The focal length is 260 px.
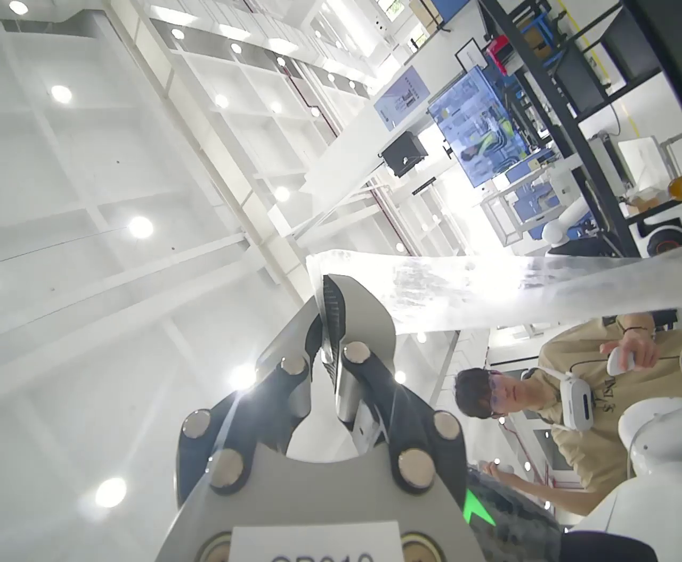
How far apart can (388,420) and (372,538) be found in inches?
1.00

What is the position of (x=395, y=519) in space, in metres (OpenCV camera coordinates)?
(0.012, 0.048, 0.050)

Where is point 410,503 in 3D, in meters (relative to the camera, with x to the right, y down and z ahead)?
(0.016, 0.046, 0.052)

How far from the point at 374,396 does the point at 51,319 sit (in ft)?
10.138

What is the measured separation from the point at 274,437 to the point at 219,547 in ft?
0.086

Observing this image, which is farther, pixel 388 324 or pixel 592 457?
pixel 592 457

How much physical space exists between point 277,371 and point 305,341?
0.017 m

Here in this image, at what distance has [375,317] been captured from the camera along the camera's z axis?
10.0 cm

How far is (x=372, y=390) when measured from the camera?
7.6 cm

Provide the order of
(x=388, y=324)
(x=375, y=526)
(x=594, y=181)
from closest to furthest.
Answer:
1. (x=375, y=526)
2. (x=388, y=324)
3. (x=594, y=181)

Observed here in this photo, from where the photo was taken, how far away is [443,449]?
64mm

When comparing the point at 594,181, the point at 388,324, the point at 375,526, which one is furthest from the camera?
the point at 594,181

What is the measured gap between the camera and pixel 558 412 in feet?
2.558

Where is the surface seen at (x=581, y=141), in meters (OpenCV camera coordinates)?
(0.603, -0.345, 0.561)

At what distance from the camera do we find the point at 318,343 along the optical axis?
106 millimetres

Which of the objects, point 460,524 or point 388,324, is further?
point 388,324

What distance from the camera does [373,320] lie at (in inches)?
3.90

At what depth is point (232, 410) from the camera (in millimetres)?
71

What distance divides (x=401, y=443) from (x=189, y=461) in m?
0.053

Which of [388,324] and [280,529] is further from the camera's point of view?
[388,324]

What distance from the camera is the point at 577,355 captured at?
765 millimetres

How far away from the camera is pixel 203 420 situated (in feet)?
0.233
